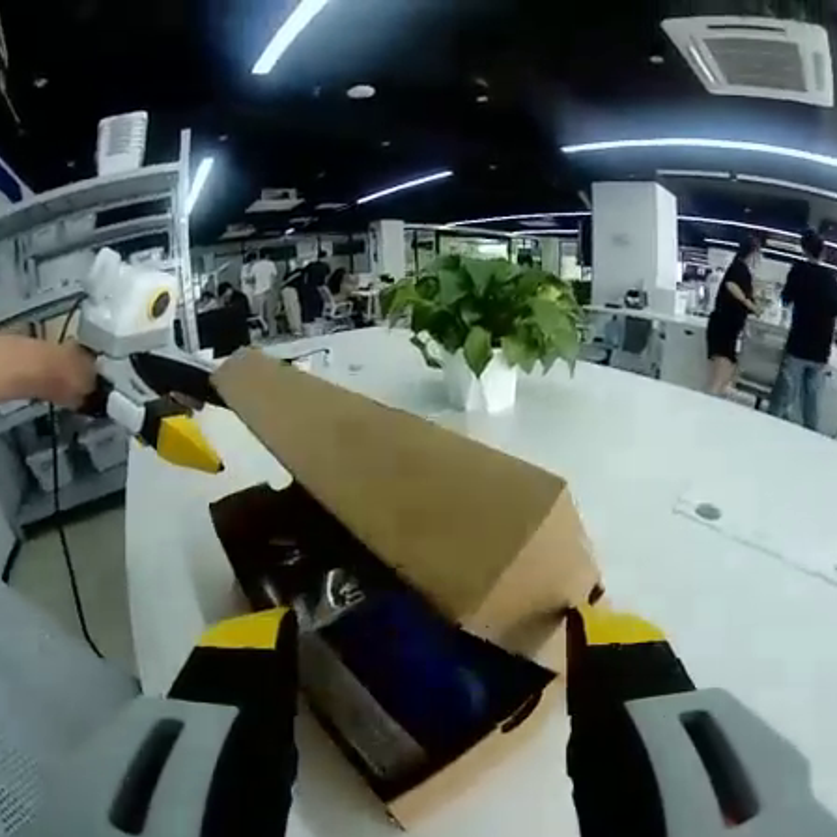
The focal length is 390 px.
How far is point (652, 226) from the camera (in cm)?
405.0
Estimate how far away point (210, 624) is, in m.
0.289
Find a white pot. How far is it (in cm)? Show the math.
Position in the image: (490, 393)
Opposite edges: (445, 381), (516, 381)
Size in pixels = 516 - 445 = 71 px
True size ≈ 13.6 cm
Depth = focal length × true size / size in pixels = 390 × 13.6 / 71 = 74.7 cm
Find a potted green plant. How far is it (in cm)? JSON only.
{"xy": [497, 318], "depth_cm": 62.8}
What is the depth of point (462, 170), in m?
4.487
